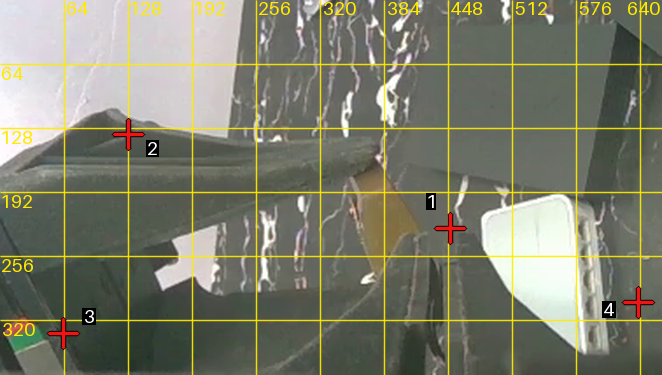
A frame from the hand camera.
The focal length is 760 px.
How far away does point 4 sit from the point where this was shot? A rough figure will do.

roughly 0.39 m

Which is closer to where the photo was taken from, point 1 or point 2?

point 2

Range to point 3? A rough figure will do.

roughly 0.18 m

